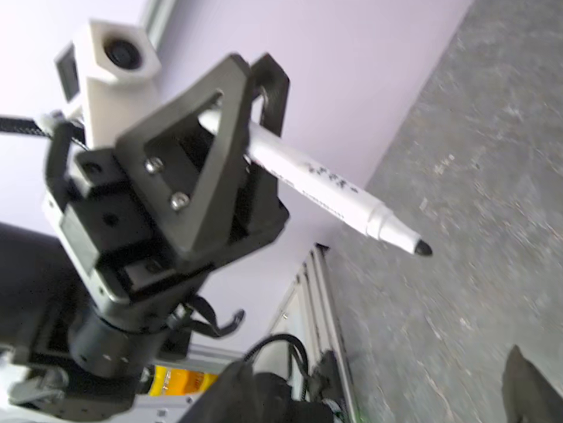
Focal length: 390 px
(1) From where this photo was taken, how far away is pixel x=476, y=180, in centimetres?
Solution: about 41.6 centimetres
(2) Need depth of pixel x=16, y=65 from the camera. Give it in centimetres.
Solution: about 59.6 centimetres
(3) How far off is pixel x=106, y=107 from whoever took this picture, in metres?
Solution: about 0.233 metres
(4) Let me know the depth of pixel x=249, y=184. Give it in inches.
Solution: about 8.0 inches
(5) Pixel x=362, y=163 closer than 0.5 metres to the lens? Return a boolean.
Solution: false
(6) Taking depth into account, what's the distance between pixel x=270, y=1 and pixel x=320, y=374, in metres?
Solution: about 0.511 metres
